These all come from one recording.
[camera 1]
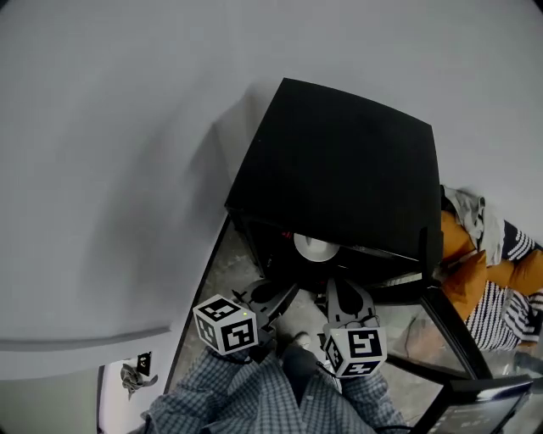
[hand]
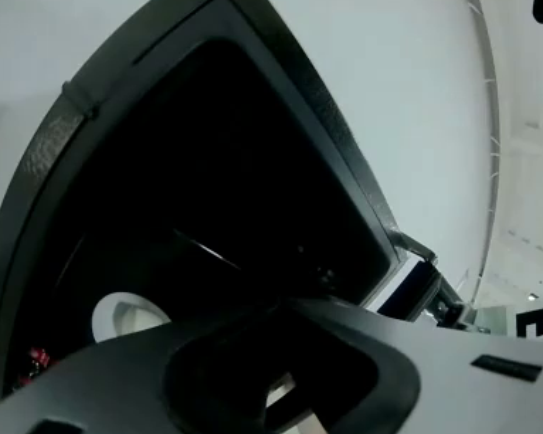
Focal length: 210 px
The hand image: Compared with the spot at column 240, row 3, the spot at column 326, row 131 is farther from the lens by 52 millimetres.
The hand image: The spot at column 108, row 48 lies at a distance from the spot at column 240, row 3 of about 68 millimetres.
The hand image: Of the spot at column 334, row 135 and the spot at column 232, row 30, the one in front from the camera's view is the spot at column 232, row 30.
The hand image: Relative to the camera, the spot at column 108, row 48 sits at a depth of 68 millimetres.
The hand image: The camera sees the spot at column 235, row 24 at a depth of 83 millimetres.
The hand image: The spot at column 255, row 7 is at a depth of 81 millimetres.
